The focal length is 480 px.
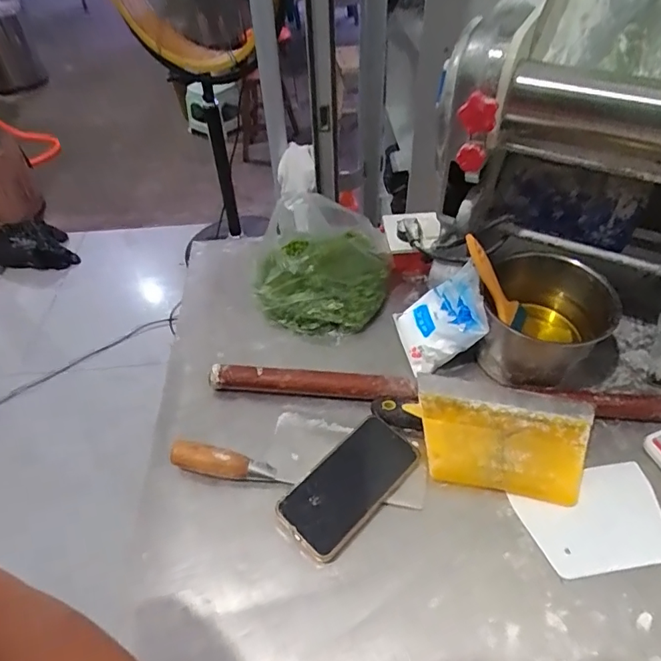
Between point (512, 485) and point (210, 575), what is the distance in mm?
324

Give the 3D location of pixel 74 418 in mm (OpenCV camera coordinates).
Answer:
(-846, 292, 1593)

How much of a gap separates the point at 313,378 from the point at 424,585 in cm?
25.8

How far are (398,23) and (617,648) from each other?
1.31 meters

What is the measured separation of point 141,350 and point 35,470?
19.65 inches

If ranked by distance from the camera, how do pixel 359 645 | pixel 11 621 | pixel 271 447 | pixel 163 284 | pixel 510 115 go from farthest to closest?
pixel 163 284 > pixel 271 447 > pixel 510 115 > pixel 359 645 > pixel 11 621

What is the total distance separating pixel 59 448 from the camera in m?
1.58

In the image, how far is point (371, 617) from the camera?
1.449ft

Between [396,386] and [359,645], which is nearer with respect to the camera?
[359,645]

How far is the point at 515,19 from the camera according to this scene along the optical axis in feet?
1.53

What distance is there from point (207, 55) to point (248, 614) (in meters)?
1.50

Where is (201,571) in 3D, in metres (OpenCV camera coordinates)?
(-0.127, 0.238, 0.476)

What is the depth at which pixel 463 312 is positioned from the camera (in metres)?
0.61

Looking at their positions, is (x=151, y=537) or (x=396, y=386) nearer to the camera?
(x=151, y=537)

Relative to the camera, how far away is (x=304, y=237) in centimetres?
73.4

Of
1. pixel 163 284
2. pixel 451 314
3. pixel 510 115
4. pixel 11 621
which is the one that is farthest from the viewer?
pixel 163 284

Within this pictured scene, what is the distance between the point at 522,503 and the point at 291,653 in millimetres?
271

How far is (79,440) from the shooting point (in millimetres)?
1584

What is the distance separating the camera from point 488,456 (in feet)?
1.74

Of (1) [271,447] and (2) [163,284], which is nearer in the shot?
(1) [271,447]

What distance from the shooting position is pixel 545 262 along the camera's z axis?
616 mm

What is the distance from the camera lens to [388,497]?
51.5 centimetres

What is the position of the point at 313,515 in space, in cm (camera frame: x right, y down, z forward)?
(-1.8, 19.1, 49.6)
